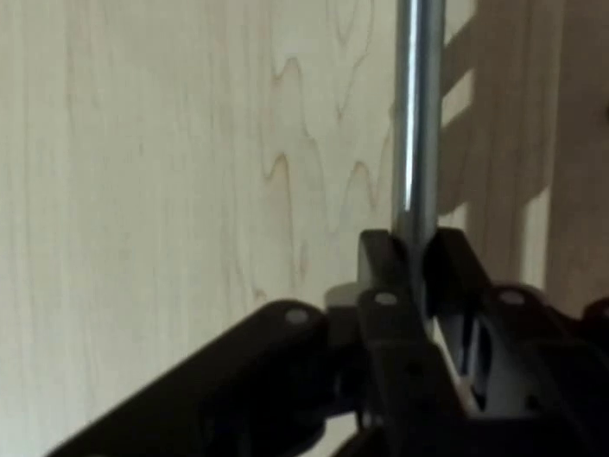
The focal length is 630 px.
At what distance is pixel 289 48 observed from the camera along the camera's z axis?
0.220 metres

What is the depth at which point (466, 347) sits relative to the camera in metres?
0.143

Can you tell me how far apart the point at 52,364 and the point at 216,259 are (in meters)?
0.072

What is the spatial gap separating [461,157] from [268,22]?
0.285ft

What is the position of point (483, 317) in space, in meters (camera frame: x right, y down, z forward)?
(0.036, 0.018, 0.130)

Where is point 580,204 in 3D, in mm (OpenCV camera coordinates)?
(108, -10, 249)

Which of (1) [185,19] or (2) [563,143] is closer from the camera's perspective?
(1) [185,19]

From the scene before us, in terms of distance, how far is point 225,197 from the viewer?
0.228m

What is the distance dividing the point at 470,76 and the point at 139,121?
121 mm

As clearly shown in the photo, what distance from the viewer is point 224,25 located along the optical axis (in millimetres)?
216

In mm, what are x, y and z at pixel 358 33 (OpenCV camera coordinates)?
(19, -69, 221)

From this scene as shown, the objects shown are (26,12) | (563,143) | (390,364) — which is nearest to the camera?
(390,364)

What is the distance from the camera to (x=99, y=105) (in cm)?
21.8

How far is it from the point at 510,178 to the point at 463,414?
0.559 feet

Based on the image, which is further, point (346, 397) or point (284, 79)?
point (284, 79)

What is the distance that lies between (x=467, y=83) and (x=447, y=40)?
0.058 ft

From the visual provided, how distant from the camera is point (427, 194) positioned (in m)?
0.166

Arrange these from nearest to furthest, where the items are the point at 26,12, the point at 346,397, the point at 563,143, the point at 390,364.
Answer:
the point at 390,364 < the point at 346,397 < the point at 26,12 < the point at 563,143

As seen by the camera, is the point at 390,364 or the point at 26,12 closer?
the point at 390,364

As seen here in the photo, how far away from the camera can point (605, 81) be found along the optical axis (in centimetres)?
24.2

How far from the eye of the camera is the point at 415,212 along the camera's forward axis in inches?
6.53

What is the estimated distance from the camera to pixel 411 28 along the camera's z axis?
158mm

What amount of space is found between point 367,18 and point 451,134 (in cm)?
5.3
